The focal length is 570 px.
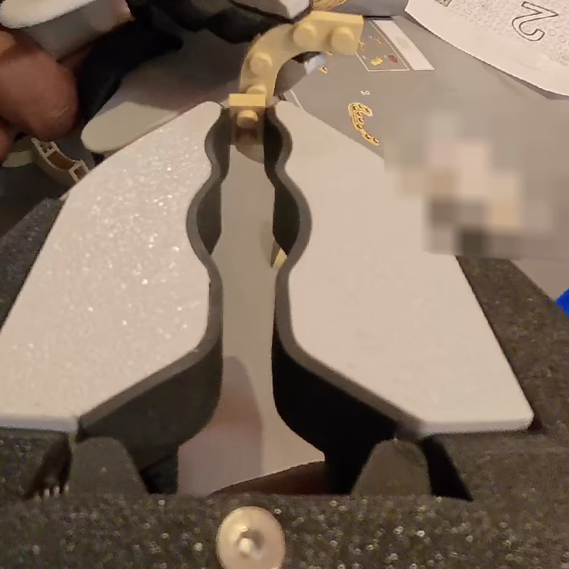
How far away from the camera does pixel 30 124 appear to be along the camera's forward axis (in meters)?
0.158

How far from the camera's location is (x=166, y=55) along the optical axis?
16.0 centimetres

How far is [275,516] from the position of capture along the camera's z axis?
0.058m

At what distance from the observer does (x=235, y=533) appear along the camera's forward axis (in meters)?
0.058

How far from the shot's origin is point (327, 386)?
2.88 inches

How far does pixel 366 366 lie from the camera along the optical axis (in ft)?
0.244

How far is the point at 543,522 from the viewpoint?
64mm

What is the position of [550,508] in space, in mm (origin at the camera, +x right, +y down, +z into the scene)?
(26, 20, 65)

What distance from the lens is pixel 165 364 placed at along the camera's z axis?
0.073 meters

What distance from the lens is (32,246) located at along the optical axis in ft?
0.276
